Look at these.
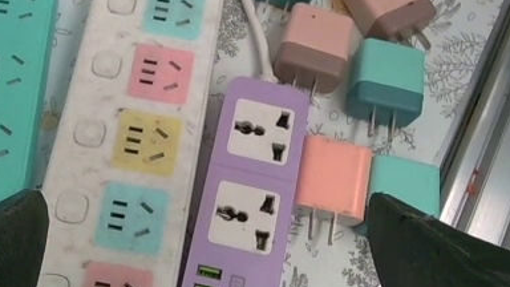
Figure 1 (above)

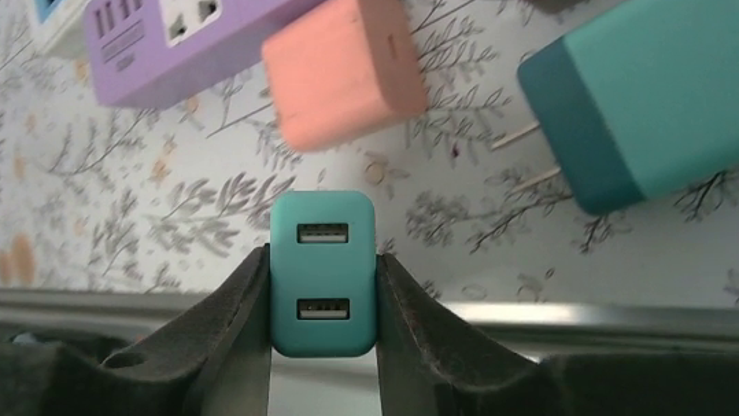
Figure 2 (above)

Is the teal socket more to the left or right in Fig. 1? Right.
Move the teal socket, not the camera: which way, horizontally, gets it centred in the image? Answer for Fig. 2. Left.
